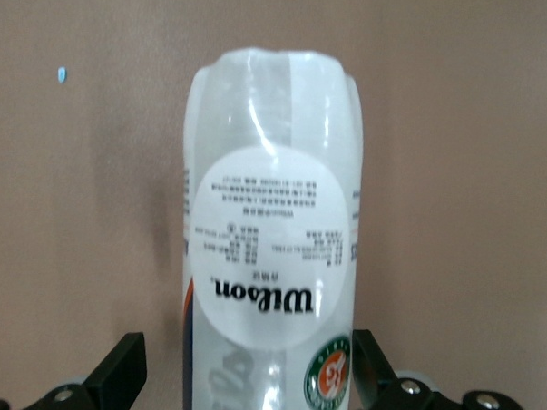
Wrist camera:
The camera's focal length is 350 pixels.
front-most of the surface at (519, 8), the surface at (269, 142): The surface at (269, 142)
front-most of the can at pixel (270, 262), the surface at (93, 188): The can at pixel (270, 262)
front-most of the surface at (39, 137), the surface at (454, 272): The surface at (39, 137)
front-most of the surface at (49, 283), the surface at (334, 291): The surface at (334, 291)
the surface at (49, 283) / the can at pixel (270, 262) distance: 13.1cm
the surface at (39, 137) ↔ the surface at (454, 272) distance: 23.8cm
